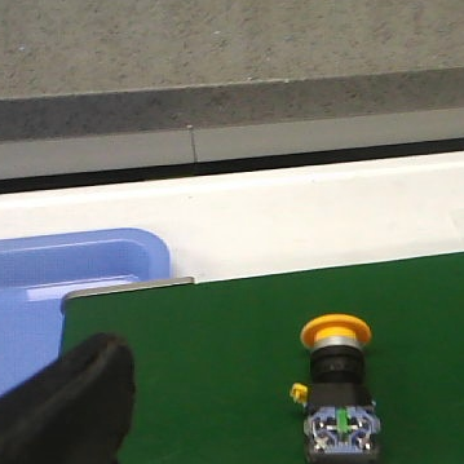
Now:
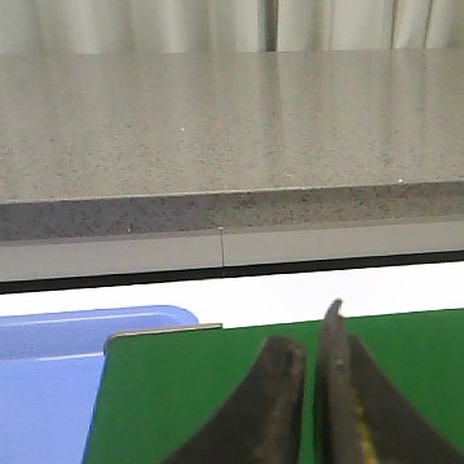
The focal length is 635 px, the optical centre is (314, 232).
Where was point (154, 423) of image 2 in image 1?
hidden
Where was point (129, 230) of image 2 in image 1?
[83, 130]
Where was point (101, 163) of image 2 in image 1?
[41, 38]
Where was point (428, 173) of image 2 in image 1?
[433, 56]
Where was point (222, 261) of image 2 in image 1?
[194, 157]
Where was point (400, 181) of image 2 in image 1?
[399, 69]
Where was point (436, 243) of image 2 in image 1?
[436, 134]
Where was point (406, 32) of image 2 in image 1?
out of view
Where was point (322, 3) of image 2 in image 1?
out of view
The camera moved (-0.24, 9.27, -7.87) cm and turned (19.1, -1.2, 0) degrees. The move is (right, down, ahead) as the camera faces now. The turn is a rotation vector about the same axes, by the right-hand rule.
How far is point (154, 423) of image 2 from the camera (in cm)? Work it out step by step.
In image 1: hidden, so can't triangulate
Depth by eye ≈ 36.7 cm
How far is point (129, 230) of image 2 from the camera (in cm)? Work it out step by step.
In image 1: (83, 130)
Lens distortion: small
With the camera's turn undone = (83, 130) rotated by (-19.1, 1.2, 0) degrees = (97, 344)
Parallax in y = 344 − 230 = 114 px
Pixels from centre = 344 − 232 = 112 px
Depth = (focal length × move down − pixels from centre × move ahead) ÷ parallax = (635 × 9.27 − 112 × (-7.87)) ÷ 114 = (5886.45 − (-881.44)) ÷ 114 = 6767.89 ÷ 114 = 59.4 cm
